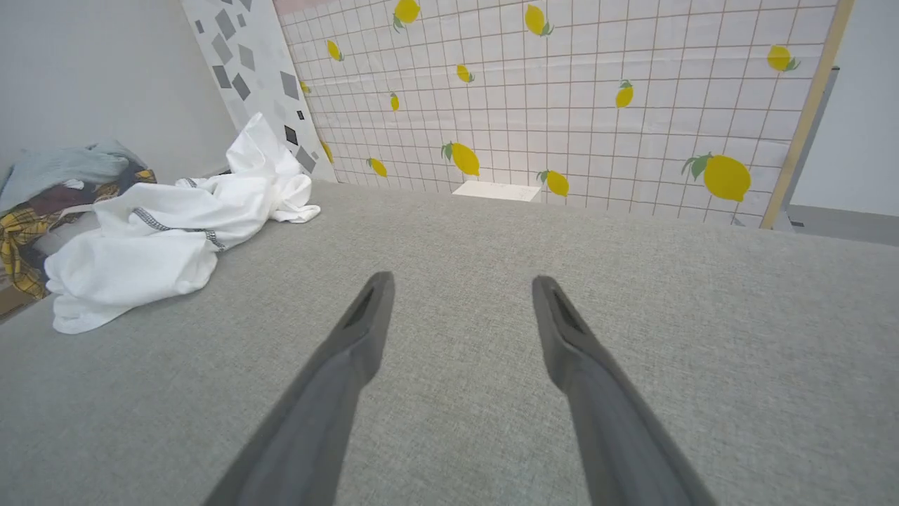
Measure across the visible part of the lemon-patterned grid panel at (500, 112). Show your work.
Actual size: about 121.5 cm
Edges: (311, 112), (801, 112)
Apparent size = 801 - 311 = 490 px
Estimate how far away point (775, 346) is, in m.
0.17
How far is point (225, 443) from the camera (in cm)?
17.6
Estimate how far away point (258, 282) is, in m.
0.29
